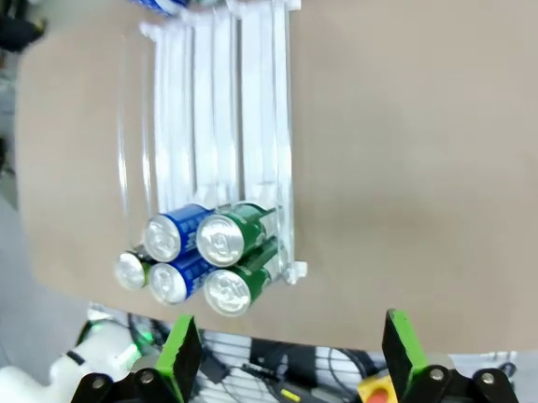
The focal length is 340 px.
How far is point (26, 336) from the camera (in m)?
2.306
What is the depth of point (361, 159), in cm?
41.1
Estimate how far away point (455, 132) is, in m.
0.374
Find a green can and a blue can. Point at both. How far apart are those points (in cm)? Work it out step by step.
Green can: pixel (231, 288), depth ≈ 32.9 cm
Blue can: pixel (177, 279), depth ≈ 34.5 cm
Offset in the image plane ≈ 6.3 cm
Depth offset = 34.5 - 32.9 = 1.6 cm
Total distance = sqrt(offset in the image plane^2 + depth offset^2) = sqrt(6.3^2 + 1.6^2) = 6.5 cm
